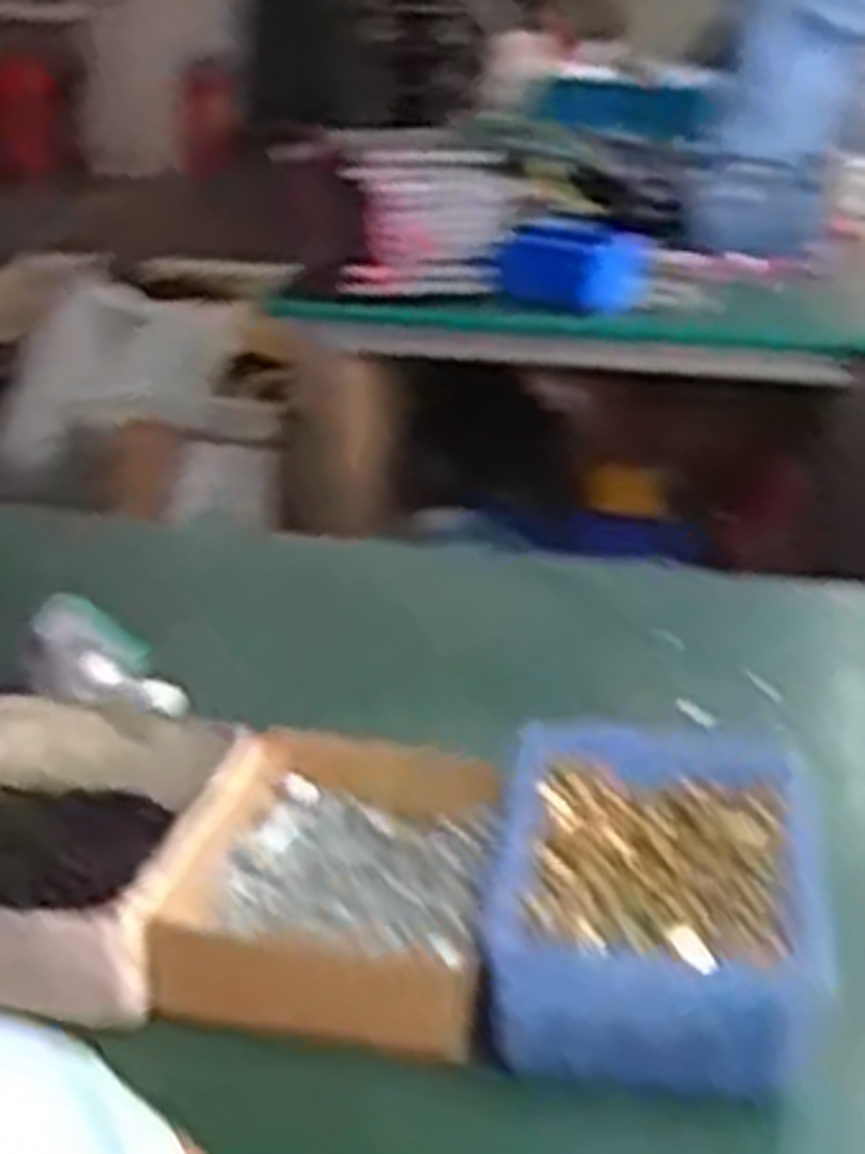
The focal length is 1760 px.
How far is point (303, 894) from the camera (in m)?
0.76
